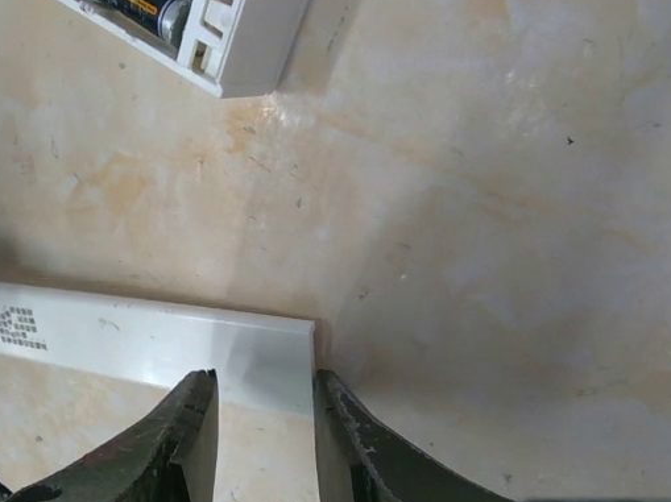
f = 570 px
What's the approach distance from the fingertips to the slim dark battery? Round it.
about 4 cm

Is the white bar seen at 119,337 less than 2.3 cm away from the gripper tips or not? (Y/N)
N

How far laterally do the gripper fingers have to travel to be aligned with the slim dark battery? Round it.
left by 2 cm

